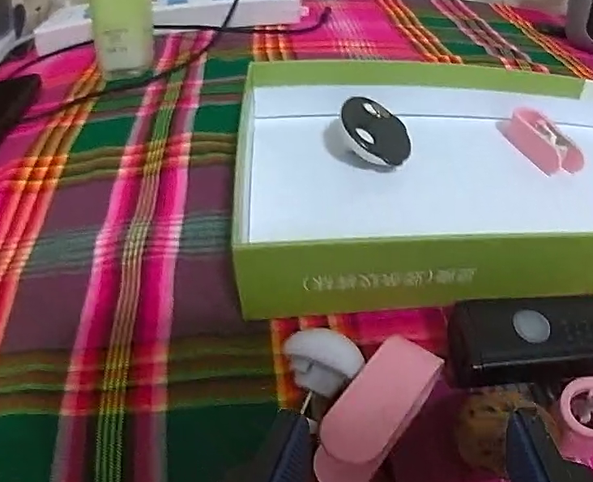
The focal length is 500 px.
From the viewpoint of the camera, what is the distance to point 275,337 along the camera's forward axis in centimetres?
17.0

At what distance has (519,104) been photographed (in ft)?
0.897

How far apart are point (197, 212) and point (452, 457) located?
5.81 inches

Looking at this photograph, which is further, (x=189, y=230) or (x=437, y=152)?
(x=437, y=152)

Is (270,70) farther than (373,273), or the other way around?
(270,70)

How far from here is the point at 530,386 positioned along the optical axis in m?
0.138

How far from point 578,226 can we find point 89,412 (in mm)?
222

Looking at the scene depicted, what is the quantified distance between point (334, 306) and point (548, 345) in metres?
0.073

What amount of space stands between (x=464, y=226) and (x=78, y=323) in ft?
0.542

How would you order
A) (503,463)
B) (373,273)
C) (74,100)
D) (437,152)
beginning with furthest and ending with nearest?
(74,100)
(437,152)
(373,273)
(503,463)

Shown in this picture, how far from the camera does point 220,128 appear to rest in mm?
274

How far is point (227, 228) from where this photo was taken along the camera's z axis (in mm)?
212

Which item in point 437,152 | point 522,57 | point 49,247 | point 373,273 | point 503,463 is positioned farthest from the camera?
point 522,57

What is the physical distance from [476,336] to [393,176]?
112 mm

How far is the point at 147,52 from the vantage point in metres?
0.343

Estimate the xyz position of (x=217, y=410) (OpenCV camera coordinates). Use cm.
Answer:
(-2.6, 5.2, 15.0)

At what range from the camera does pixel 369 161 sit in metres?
0.230

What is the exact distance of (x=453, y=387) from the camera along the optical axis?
152 mm

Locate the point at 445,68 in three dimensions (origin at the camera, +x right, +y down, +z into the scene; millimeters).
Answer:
(80, -99, 261)

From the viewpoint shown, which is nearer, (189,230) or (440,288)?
(440,288)

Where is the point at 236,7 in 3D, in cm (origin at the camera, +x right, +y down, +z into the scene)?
(-6.1, -20.4, 40.6)

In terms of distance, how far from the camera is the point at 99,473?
135 mm
